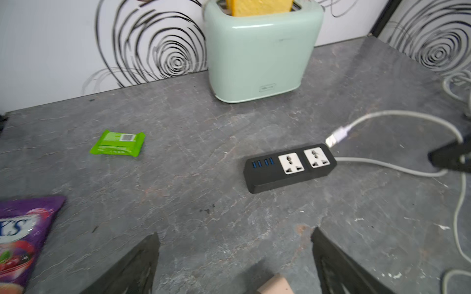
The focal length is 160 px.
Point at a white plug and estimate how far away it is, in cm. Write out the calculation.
Location: (292, 164)
Endpoints: (287, 154), (295, 172)
Size in the image = sqrt((295 - 287)^2 + (172 - 154)^2) = 20 px
Real size ≈ 3.3 cm
Distance from the camera = focal length * real size / size in the image = 160 * 3.3 / 20 = 26.4 cm
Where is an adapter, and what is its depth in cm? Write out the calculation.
Location: (272, 170)
Endpoints: (244, 177), (333, 155)
Size in the image = sqrt((333 - 244)^2 + (177 - 155)^2) = 92 px
Real size ≈ 16.3 cm
Distance from the camera = focal length * real size / size in the image = 160 * 16.3 / 92 = 28.3 cm
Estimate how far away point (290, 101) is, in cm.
41.1
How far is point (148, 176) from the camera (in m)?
0.294
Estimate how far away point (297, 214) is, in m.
0.267
